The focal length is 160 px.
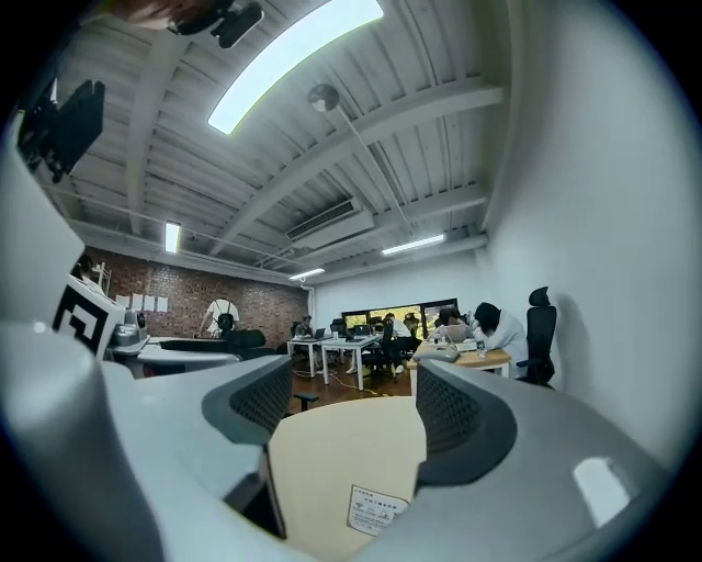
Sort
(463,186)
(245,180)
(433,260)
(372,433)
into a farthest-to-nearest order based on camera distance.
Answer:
1. (433,260)
2. (463,186)
3. (245,180)
4. (372,433)

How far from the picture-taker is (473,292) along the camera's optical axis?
11.127ft

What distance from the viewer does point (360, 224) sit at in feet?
8.431

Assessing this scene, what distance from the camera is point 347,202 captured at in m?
2.143

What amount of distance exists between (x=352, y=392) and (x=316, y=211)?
293.7 centimetres

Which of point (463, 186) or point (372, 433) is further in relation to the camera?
point (463, 186)

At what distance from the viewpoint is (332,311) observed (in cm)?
521.9

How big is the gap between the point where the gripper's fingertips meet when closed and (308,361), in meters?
4.563

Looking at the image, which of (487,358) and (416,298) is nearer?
(487,358)

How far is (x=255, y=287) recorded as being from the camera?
167.33 inches

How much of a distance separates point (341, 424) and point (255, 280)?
4.644m

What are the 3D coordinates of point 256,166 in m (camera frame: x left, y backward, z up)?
(1.143, -1.583, 1.344)

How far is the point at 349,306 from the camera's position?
4964 millimetres

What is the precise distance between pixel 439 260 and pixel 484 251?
1.082 metres

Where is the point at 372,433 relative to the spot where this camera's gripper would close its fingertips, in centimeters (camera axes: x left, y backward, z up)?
(-7.8, -36.1, -49.7)

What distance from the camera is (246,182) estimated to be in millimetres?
1791

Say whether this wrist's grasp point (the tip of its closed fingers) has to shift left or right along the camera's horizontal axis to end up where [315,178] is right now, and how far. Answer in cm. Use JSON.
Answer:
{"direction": "left", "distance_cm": 47.6}

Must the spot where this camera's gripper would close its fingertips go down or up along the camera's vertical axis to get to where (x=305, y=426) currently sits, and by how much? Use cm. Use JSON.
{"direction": "down", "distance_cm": 52.6}

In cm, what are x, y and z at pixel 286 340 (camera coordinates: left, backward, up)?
(199.0, -467.5, -186.2)

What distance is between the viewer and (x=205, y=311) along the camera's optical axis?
3033mm

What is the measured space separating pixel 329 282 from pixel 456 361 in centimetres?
455.2

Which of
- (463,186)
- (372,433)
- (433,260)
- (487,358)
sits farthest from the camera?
(433,260)

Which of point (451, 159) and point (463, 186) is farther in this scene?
point (463, 186)

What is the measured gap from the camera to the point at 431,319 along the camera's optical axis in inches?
155.98

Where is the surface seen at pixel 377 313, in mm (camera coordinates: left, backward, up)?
(-712, -4573, -953)

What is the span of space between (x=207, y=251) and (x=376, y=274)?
14.236 ft

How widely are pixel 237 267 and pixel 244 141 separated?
3187 millimetres
